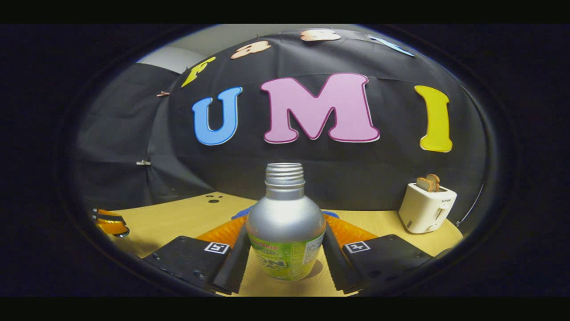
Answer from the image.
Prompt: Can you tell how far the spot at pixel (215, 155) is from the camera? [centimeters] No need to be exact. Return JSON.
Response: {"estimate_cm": 59}

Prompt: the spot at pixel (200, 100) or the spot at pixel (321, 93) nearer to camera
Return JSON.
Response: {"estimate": "spot at pixel (321, 93)"}

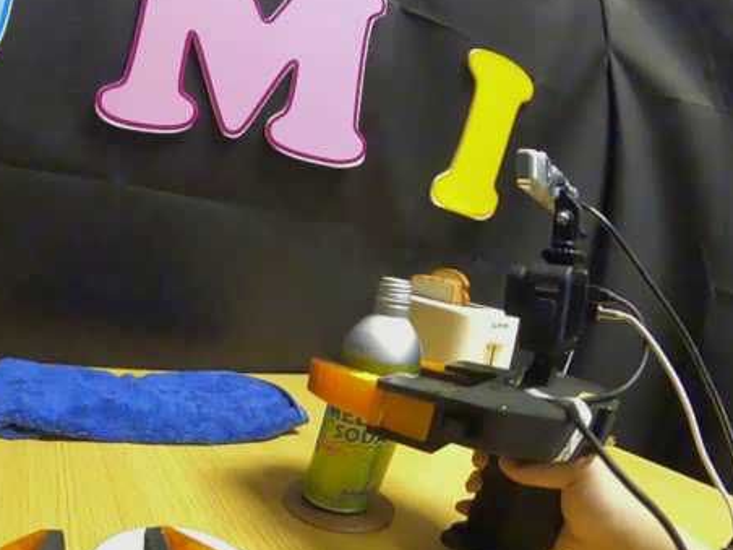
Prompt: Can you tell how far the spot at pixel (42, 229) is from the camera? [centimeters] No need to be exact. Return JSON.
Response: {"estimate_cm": 50}

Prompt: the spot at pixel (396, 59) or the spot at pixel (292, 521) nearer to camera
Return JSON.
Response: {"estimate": "spot at pixel (292, 521)"}

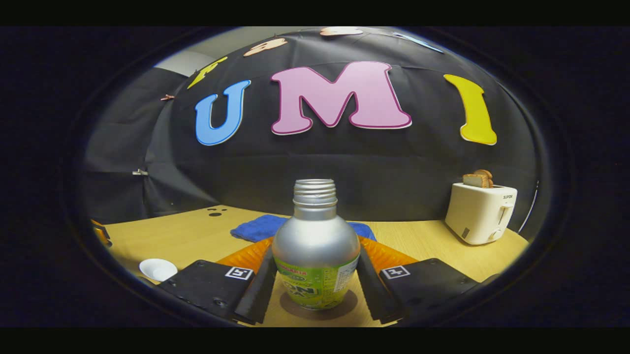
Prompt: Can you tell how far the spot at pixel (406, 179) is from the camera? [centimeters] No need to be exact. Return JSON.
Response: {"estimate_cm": 38}

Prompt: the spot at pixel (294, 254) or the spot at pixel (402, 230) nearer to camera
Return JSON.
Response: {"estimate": "spot at pixel (294, 254)"}

